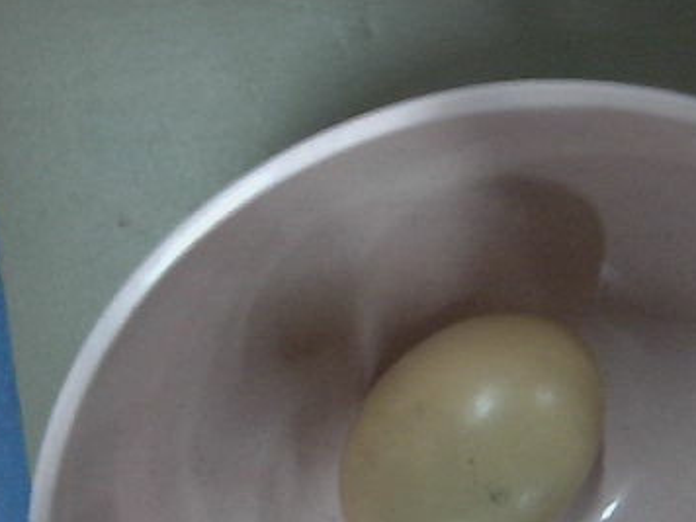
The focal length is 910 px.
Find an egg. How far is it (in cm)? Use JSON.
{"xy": [472, 438], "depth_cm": 16.5}
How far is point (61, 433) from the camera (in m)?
0.125
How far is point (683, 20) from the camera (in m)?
0.185
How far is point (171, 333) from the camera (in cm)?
15.2
